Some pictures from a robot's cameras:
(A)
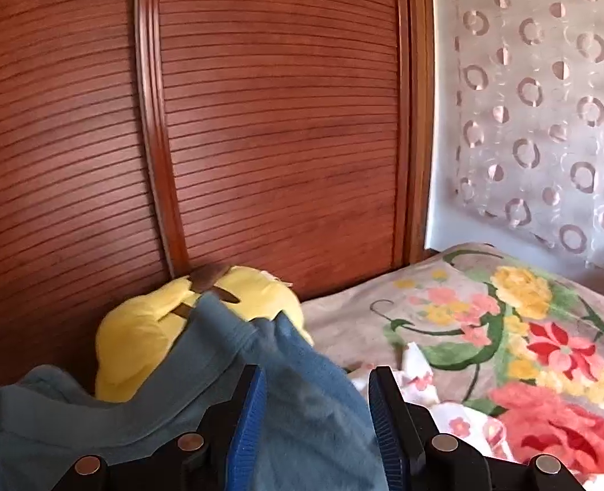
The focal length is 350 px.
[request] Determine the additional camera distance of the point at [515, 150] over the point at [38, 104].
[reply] 69.7 centimetres.
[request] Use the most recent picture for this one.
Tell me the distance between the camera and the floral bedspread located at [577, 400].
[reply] 51.4 centimetres.
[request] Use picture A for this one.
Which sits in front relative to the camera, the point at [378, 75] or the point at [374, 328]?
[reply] The point at [374, 328].
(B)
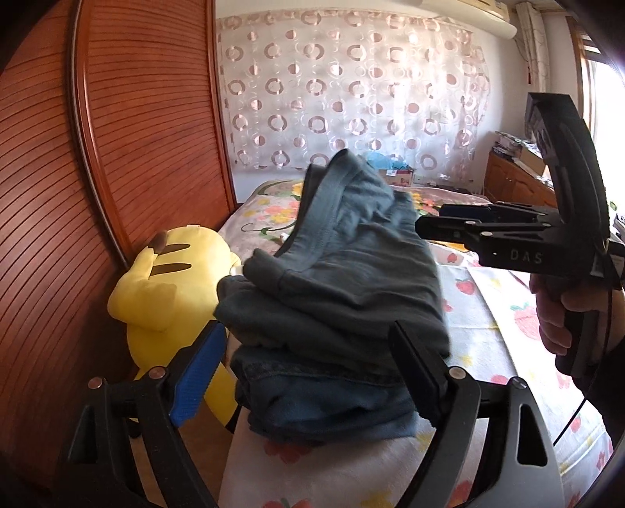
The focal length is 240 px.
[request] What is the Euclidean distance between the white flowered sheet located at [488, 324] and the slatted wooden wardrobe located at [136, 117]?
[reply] 83.3 centimetres.
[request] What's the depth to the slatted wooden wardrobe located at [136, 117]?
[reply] 42.3 centimetres.
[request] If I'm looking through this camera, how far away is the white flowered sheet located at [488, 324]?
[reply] 24.1 centimetres.
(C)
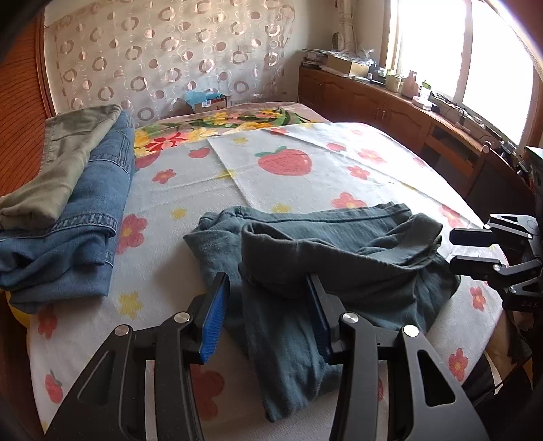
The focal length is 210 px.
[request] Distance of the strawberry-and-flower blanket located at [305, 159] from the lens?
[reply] 28.7 centimetres.
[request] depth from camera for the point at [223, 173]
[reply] 26.1 centimetres.
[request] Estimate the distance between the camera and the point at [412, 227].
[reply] 17.5 centimetres.
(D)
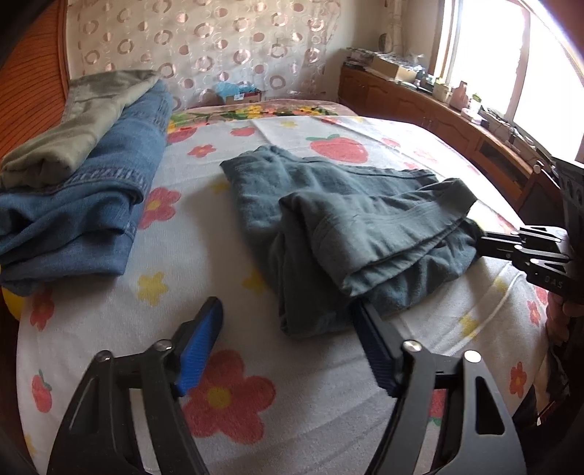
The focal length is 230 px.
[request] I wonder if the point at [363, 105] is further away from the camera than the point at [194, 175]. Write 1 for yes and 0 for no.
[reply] 1
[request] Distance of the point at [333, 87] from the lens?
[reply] 173.0 centimetres.
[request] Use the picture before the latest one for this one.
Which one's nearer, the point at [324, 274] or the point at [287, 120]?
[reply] The point at [324, 274].
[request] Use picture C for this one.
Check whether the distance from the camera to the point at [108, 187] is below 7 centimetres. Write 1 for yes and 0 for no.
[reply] 0
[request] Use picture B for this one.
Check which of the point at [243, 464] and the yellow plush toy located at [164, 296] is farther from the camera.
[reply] The yellow plush toy located at [164, 296].
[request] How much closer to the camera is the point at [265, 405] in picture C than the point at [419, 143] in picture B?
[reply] 152.2 centimetres.
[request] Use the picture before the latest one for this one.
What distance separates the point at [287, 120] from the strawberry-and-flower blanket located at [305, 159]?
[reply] 94.7 centimetres.
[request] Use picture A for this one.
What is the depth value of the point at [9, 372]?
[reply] 58.5 centimetres.
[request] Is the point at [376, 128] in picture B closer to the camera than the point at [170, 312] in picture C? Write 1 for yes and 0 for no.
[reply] 0
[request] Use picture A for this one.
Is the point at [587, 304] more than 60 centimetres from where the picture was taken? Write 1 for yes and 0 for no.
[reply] 1
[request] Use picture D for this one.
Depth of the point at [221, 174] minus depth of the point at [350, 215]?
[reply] 9.8 centimetres.
